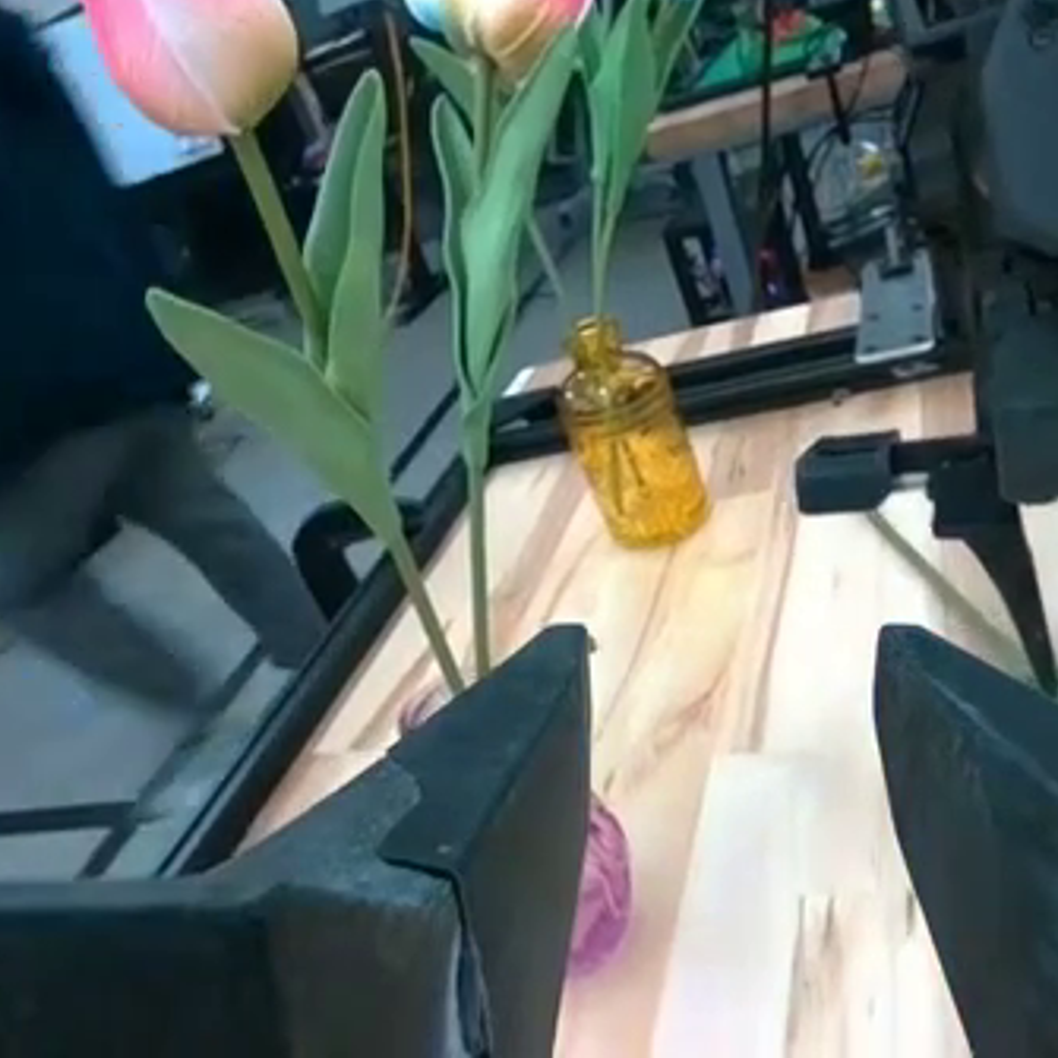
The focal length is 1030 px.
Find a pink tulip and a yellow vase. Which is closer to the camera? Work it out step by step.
Pink tulip: at (197, 36), depth ≈ 17.7 cm
Yellow vase: at (617, 408), depth ≈ 56.2 cm
Compare the depths: 17.7 < 56.2
Closer: pink tulip
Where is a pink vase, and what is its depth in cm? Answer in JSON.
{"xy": [604, 911], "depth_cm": 34.4}
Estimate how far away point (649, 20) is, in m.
0.484
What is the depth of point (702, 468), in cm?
65.7
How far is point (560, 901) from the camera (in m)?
0.087
